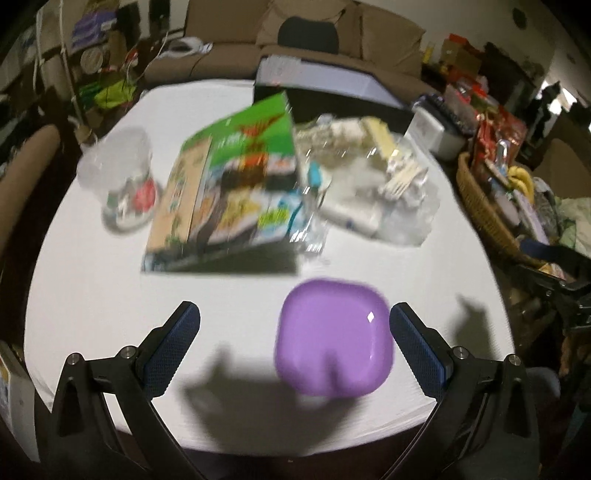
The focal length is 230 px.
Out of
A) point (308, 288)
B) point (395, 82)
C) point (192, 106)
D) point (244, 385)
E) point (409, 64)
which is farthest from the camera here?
point (409, 64)

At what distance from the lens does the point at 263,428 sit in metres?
0.17

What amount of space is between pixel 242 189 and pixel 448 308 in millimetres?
330

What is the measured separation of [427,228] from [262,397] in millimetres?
320

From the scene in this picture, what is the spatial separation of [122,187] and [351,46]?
66.64 inches

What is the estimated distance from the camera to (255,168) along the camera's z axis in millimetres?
258

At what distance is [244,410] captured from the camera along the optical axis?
7.14 inches

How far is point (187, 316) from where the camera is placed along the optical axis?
0.301 ft

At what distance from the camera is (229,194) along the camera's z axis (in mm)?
248

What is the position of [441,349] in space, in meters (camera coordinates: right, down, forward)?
(0.055, 0.041, 0.064)

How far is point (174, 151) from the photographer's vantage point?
14.48 inches

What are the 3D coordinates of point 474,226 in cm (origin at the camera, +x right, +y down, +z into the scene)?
(38.9, -2.7, 37.5)

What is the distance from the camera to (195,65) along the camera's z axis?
2.604 ft

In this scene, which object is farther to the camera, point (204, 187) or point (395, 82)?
point (395, 82)

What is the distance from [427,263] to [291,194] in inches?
9.51

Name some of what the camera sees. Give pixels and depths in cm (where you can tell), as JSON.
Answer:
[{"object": "purple plate", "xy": [334, 338], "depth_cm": 23.5}, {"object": "dark box", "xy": [332, 88]}]

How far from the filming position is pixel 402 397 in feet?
0.66

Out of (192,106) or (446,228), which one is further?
(192,106)
